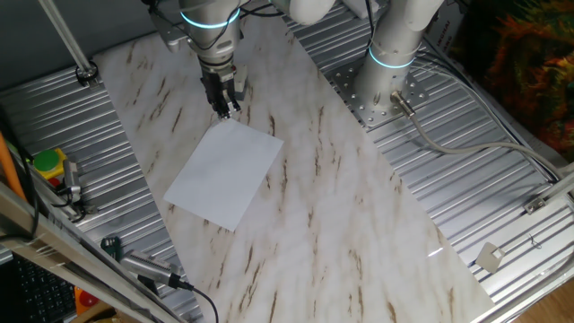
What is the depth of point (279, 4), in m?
0.659
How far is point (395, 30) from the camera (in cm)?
98.4
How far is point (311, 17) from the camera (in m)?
0.657
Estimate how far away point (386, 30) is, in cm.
100.5
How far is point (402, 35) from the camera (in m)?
0.989
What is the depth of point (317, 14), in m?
0.661
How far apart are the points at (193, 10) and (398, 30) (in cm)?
53.0
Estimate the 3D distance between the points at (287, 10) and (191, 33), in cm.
17.5
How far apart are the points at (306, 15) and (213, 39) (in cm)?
16.9
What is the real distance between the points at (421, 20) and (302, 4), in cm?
43.9
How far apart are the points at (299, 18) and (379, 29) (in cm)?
43.9
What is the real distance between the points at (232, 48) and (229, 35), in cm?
3.7
